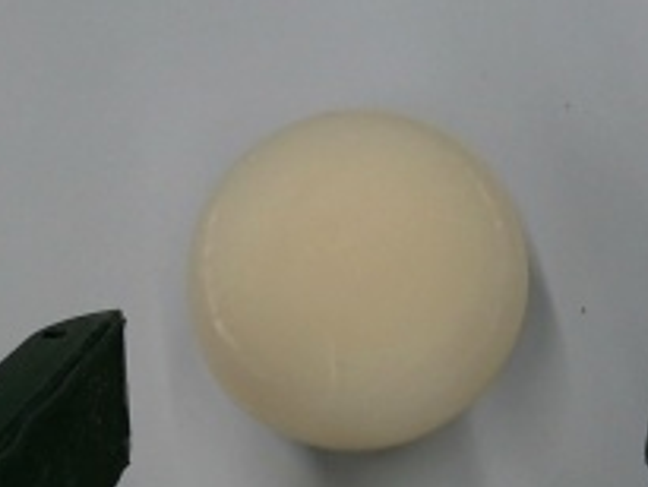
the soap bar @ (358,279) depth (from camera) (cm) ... 12.0
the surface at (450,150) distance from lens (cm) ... 13.2
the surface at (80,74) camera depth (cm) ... 18.2
